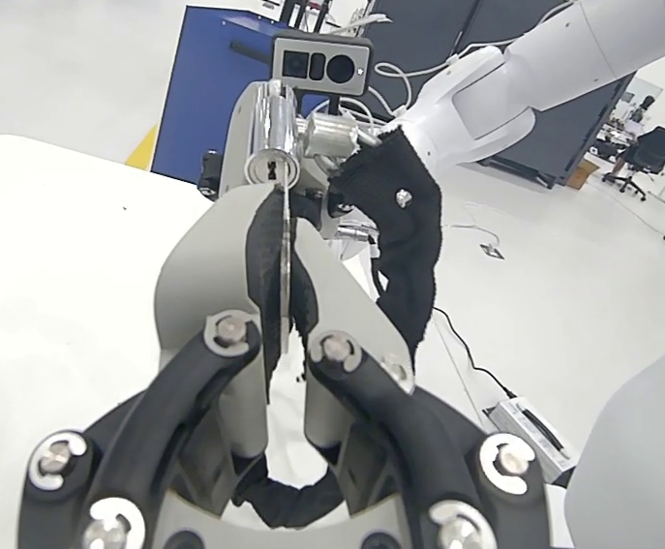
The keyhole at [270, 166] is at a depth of 16.4 cm.
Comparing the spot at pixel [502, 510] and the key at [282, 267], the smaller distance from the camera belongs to the spot at pixel [502, 510].
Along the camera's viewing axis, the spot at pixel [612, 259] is 350.6 cm out.
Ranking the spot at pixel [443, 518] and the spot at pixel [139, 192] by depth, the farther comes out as the spot at pixel [139, 192].
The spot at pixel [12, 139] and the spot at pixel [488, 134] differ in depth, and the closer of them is the spot at pixel [488, 134].
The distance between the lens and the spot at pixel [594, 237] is 381.4 cm.
